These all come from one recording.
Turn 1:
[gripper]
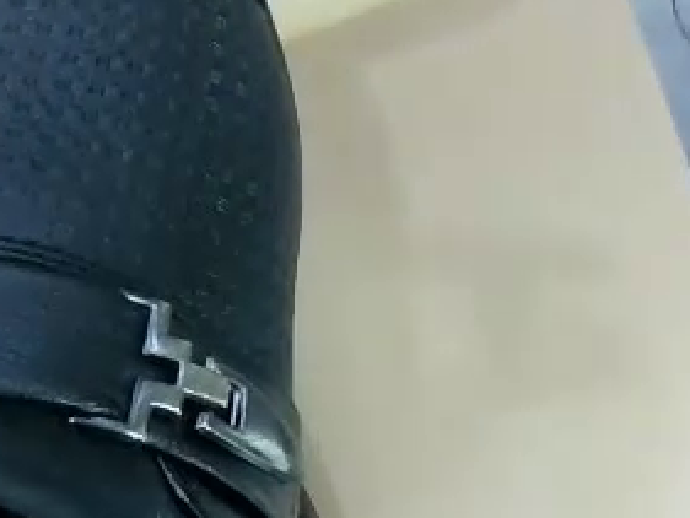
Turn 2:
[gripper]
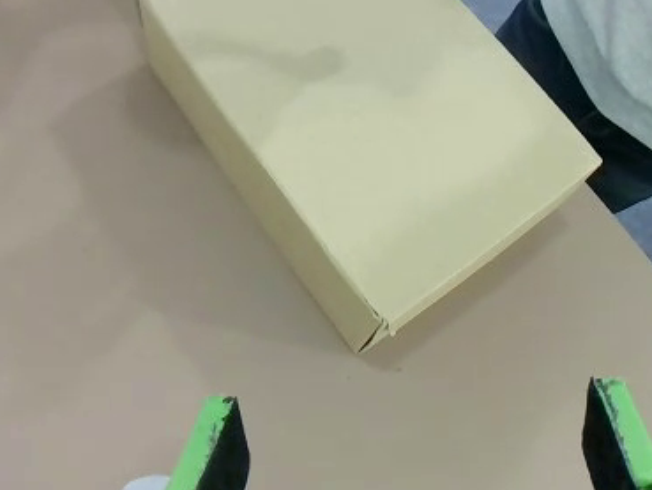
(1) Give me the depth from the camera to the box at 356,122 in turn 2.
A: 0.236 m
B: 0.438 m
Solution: B: 0.438 m
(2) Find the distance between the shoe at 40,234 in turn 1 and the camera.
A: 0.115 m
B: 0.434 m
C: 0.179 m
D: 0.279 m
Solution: A: 0.115 m
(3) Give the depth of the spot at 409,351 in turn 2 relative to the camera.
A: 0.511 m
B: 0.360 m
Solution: A: 0.511 m
